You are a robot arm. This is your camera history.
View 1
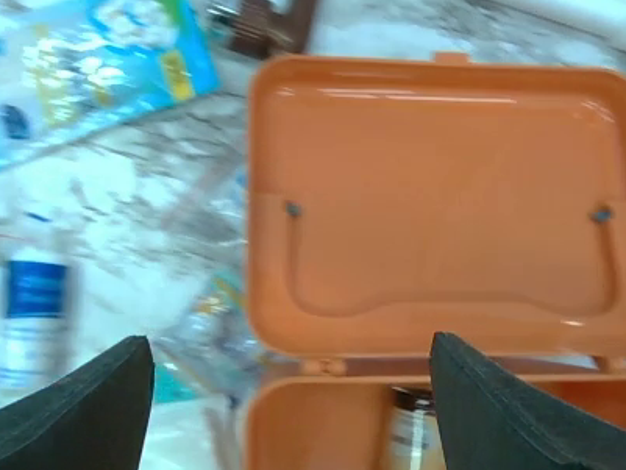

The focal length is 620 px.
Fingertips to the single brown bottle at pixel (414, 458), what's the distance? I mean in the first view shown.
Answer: That's about 0.238 metres.
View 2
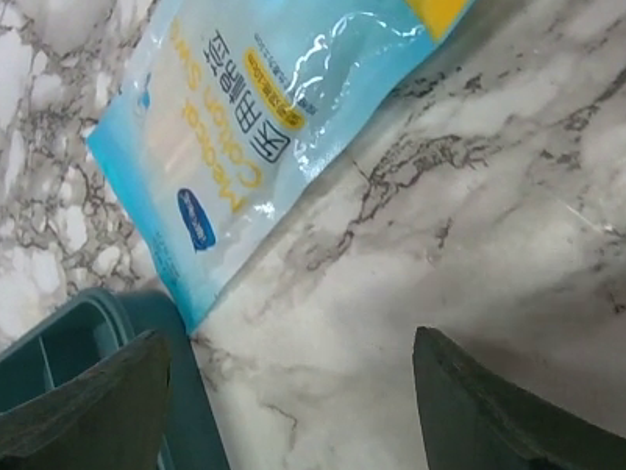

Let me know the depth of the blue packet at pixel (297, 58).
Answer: Looks like 0.158 metres.
